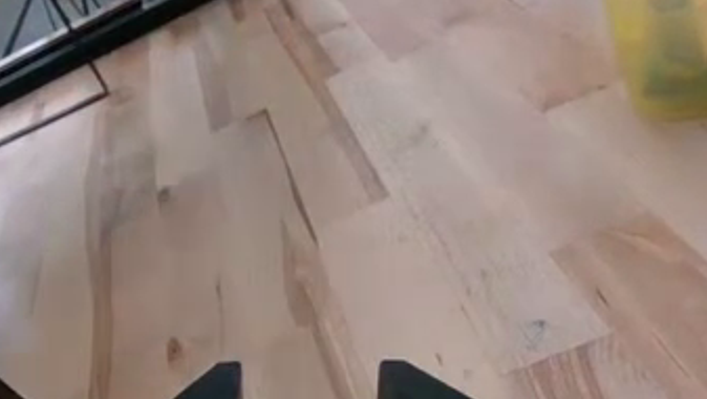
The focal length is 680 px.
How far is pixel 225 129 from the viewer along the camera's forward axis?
0.479 metres

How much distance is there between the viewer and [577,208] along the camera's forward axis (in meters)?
0.309

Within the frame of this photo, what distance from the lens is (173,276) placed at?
36.4cm

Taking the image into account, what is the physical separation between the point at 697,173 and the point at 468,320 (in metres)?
0.114

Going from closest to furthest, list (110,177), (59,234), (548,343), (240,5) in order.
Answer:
1. (548,343)
2. (59,234)
3. (110,177)
4. (240,5)

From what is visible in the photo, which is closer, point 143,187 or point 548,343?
point 548,343

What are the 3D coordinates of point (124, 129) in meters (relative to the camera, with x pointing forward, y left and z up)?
(0.540, 0.186, 0.058)

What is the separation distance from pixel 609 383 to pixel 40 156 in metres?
0.489

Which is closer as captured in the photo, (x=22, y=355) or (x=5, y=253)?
(x=22, y=355)

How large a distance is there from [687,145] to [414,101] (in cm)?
15.3

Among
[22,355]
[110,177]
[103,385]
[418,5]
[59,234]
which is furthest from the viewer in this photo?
[418,5]

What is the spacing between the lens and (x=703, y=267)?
0.265m

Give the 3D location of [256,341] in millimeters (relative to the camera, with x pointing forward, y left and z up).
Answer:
(304, 44, -65)

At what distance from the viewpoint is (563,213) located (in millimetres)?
310

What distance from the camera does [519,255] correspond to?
297 millimetres

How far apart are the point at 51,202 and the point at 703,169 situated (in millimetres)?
410

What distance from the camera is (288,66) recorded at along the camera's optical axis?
0.524 meters

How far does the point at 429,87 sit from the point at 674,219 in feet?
0.587

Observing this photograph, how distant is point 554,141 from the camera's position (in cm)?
35.0

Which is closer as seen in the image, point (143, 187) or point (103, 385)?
point (103, 385)

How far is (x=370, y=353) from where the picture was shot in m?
0.279

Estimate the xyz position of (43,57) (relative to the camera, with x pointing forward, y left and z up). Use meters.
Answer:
(0.716, 0.338, 0.156)

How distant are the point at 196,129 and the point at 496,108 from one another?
219 millimetres
